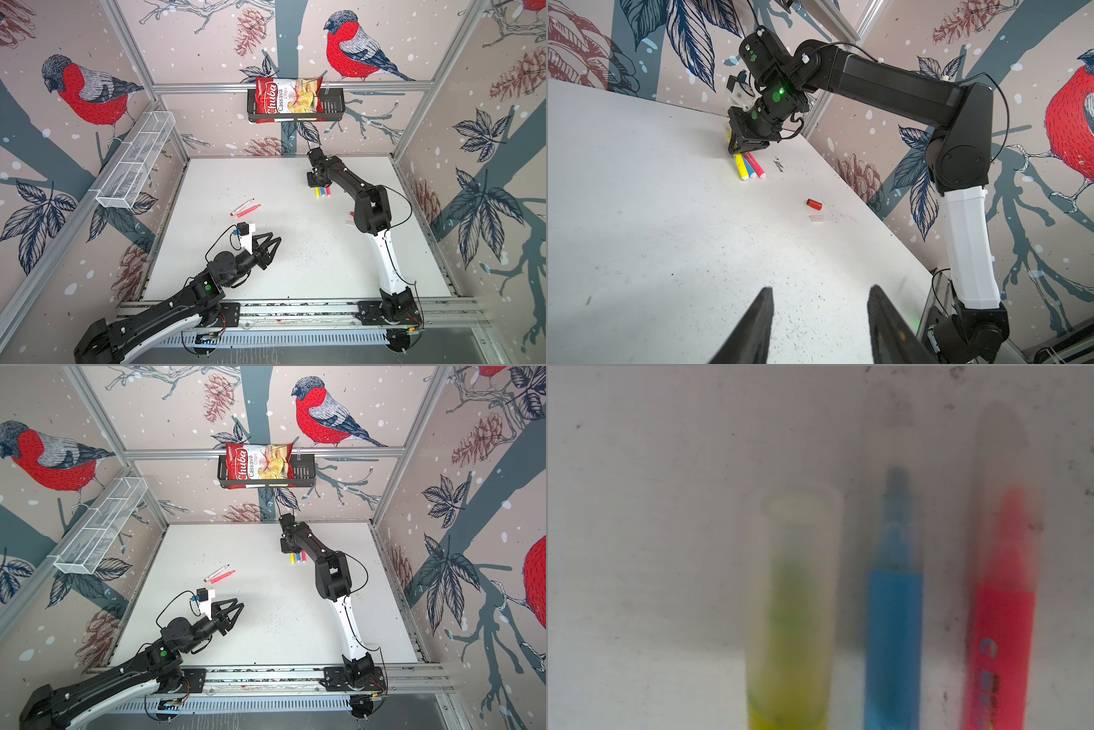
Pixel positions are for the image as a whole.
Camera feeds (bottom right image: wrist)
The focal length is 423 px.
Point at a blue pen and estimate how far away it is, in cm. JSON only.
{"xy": [893, 650], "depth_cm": 11.3}
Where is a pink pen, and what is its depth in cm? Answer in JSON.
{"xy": [997, 676], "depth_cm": 11.4}
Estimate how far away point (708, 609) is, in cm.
12.2
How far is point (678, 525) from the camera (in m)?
0.120
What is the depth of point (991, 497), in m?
0.121
